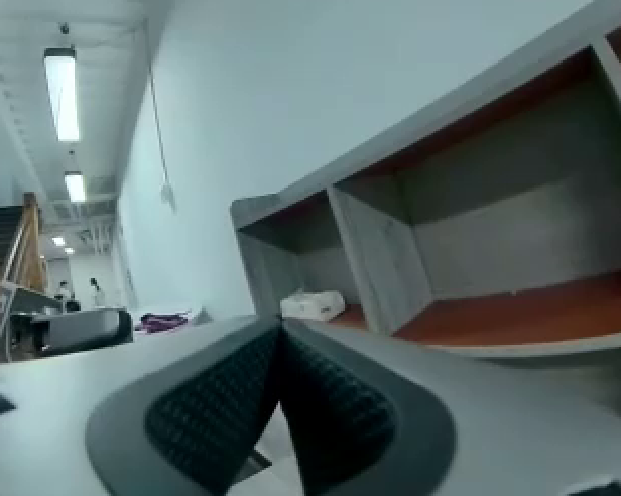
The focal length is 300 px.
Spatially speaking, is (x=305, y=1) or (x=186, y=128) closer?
(x=305, y=1)

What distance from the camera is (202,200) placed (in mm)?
1120

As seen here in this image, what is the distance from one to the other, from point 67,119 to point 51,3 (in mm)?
877

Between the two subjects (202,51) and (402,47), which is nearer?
(402,47)

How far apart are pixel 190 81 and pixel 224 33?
1.105ft

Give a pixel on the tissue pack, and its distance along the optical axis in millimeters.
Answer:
(311,303), 534 millimeters

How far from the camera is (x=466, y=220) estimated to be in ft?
1.254

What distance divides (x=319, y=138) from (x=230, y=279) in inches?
25.81

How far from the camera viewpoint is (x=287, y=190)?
655 millimetres

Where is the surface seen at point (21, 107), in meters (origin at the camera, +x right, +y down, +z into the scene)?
(-2.465, -1.002, 1.753)

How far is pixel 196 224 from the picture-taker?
1.224m

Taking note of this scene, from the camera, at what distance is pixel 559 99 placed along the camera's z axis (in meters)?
0.251

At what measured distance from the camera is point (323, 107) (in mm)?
527

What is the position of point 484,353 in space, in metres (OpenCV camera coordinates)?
(0.162, 0.106, 0.277)

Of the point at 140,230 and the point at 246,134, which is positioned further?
the point at 140,230

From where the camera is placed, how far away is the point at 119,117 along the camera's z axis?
2459 millimetres

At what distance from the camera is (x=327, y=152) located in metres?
0.550

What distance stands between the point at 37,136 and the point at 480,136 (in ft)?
11.692
